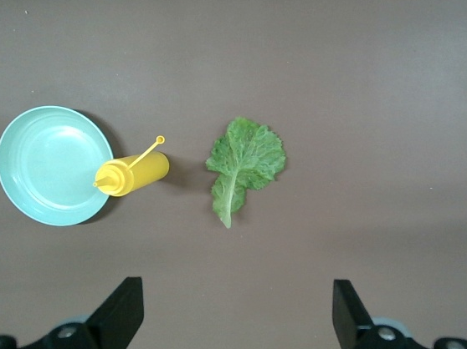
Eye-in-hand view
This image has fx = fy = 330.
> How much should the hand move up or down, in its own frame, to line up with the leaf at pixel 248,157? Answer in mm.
up 37 millimetres
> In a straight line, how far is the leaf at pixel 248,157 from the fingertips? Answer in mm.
362 millimetres
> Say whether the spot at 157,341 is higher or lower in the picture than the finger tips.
lower
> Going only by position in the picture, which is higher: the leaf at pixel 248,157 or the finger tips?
the leaf at pixel 248,157
